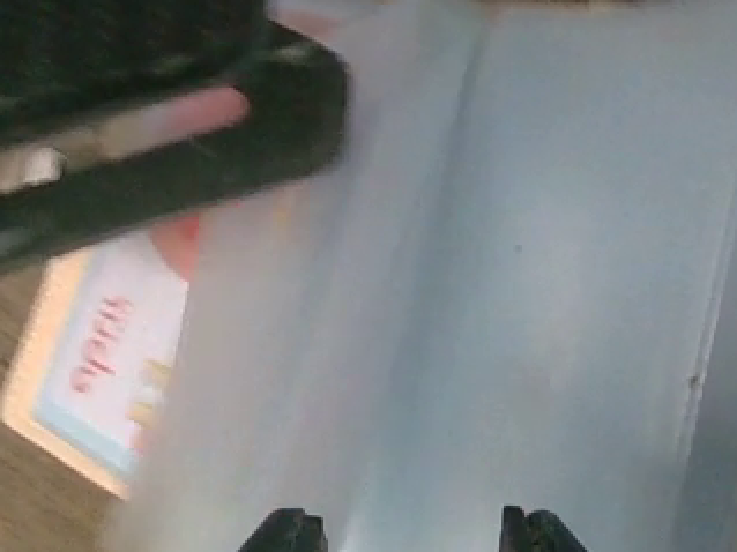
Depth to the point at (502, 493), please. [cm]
12.6
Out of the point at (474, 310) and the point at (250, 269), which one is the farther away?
point at (250, 269)
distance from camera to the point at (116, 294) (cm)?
17.9
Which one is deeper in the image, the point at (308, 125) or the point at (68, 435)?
point at (68, 435)
